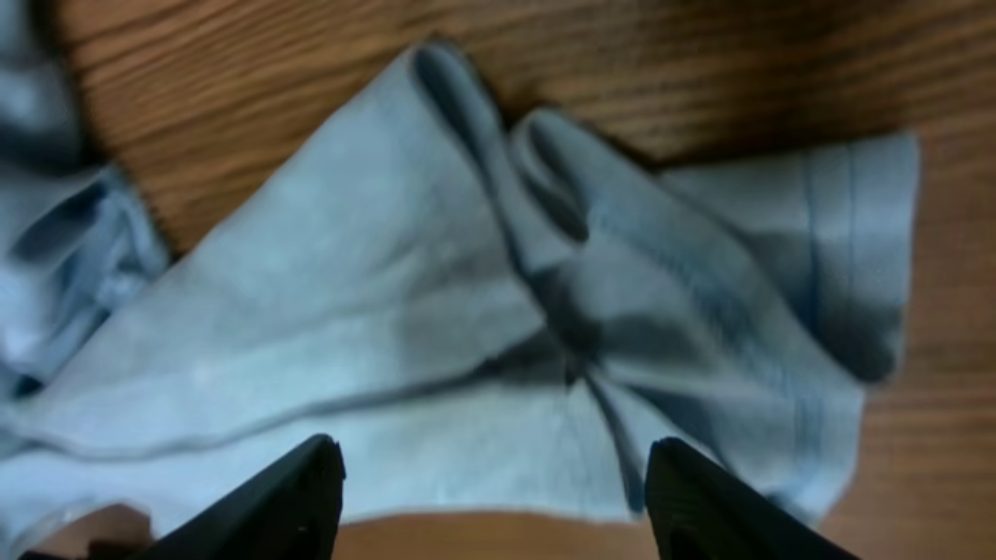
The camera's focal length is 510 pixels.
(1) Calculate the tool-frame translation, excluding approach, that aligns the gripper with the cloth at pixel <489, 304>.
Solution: left: 0.1 centimetres; up: 2.0 centimetres
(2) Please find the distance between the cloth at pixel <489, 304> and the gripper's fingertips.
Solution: 3.3 centimetres
